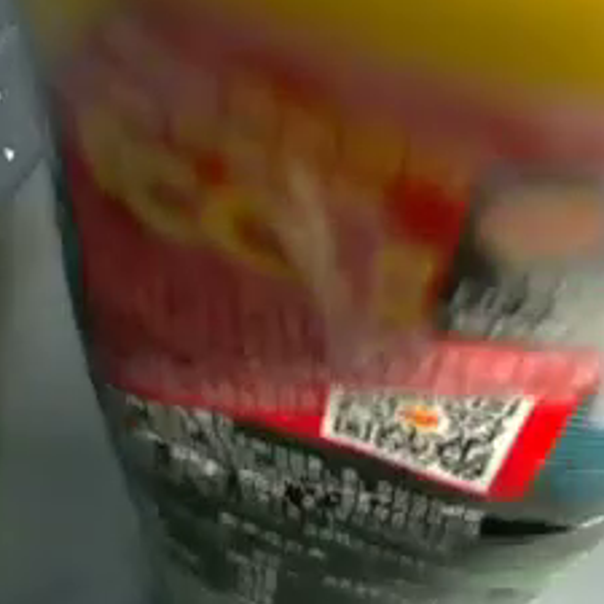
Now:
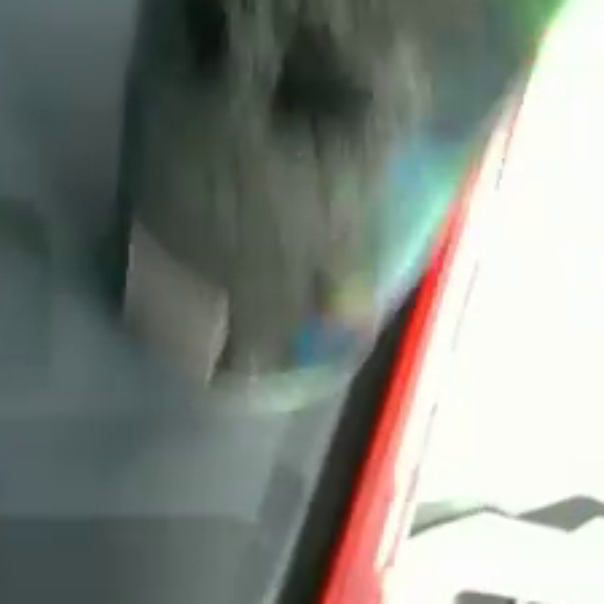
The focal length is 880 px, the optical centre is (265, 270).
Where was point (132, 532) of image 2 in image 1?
out of view
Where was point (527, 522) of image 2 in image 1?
out of view
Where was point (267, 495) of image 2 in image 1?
out of view
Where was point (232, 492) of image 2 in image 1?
out of view
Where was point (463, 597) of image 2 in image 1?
out of view
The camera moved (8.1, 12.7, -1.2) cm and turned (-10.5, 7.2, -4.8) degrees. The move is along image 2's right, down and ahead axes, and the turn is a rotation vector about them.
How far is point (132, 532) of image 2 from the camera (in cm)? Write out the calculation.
Same point in image 1: out of view, so can't triangulate
Depth ~ 18.0 cm
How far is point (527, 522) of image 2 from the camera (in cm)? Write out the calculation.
Same point in image 1: out of view, so can't triangulate
Depth ~ 94.1 cm
